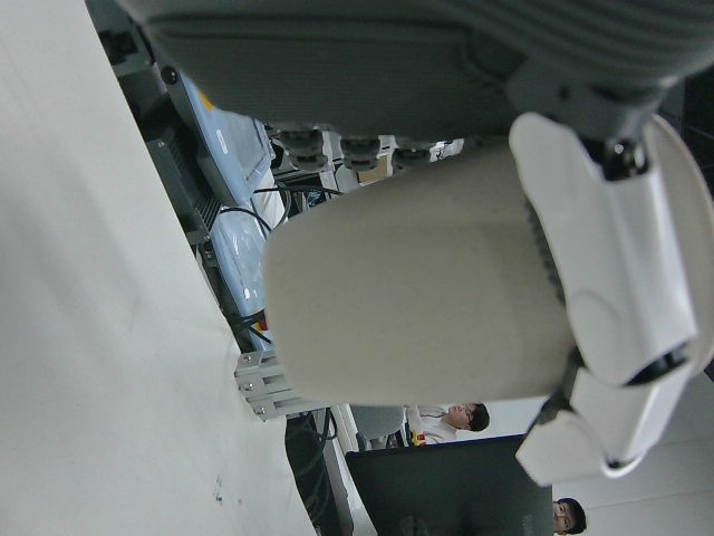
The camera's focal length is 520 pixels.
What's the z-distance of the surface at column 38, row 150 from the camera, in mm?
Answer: About 294 mm from the camera.
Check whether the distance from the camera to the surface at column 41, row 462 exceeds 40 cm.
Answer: No
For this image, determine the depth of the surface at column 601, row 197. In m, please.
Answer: The camera is 0.072 m from the surface at column 601, row 197.
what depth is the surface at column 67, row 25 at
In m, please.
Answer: Roughly 0.346 m.
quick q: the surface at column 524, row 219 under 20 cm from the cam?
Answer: Yes
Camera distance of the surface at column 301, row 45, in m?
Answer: About 0.074 m from the camera.
